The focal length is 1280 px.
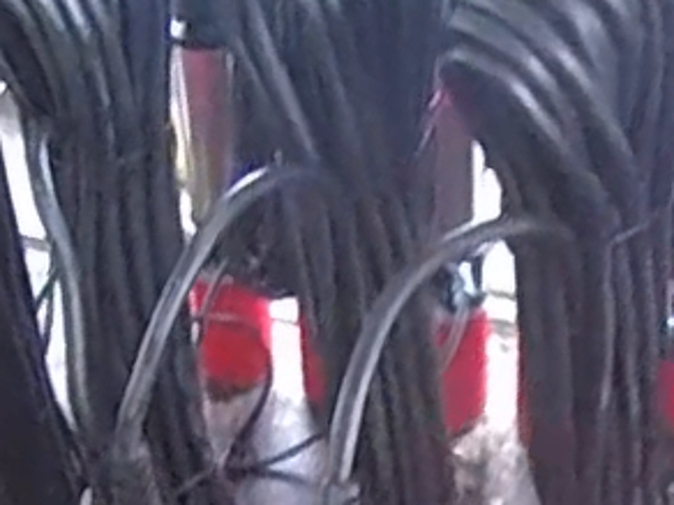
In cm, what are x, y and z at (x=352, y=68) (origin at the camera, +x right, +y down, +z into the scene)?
(0.5, -6.1, 42.3)

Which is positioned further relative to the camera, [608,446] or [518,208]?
[608,446]

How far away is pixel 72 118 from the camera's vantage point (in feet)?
1.502

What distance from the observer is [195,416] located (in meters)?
0.555

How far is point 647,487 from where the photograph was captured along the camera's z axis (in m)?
0.506

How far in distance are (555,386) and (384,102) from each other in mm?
121

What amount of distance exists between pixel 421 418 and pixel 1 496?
0.782ft

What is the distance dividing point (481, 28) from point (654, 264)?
0.114 meters

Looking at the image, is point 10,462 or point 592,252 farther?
point 10,462

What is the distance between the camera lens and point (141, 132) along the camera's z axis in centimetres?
47.7

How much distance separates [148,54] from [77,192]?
0.196 ft

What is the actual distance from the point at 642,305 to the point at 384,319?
0.121 m

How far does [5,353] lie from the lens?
60.4cm

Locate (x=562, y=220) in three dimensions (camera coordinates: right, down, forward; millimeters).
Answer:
(72, -10, 416)

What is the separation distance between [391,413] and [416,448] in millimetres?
21

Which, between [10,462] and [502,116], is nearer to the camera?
[502,116]

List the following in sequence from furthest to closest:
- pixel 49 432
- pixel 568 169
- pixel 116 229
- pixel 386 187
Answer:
pixel 49 432 → pixel 116 229 → pixel 386 187 → pixel 568 169

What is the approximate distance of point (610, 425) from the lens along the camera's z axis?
1.559 ft

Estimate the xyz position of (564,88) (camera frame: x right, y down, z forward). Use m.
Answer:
(0.066, -0.048, 0.378)

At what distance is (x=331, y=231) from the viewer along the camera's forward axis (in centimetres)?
45.4

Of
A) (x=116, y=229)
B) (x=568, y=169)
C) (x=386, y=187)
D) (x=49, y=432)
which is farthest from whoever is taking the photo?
(x=49, y=432)

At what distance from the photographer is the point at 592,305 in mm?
440

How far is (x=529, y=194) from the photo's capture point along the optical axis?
418mm
